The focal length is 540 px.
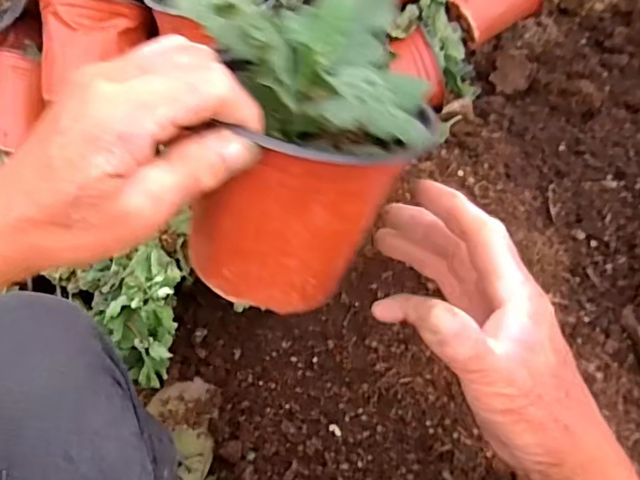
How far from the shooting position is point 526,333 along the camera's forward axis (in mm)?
288

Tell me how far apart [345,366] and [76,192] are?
1.548ft

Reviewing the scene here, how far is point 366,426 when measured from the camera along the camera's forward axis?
63.3 centimetres

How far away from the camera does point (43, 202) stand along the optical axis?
0.673 feet

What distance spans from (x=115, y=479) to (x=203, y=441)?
325 mm

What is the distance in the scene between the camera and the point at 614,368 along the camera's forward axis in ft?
2.036

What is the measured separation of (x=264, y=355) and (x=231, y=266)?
1.252ft

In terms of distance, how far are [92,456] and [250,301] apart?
0.467 feet

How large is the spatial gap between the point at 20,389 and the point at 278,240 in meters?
0.172

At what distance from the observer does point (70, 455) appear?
31.3cm

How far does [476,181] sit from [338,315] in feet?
0.849

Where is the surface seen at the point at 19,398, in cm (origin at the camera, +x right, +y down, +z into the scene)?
(-17.3, 9.1, 28.9)

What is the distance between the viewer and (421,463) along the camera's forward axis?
0.630m

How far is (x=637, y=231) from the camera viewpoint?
0.652 meters

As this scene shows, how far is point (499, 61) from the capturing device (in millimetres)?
859

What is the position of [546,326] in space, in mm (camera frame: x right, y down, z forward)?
(109, 43, 294)

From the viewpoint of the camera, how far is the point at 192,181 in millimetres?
228

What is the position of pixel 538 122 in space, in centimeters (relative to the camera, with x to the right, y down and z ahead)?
(30.2, -17.0, 83.4)
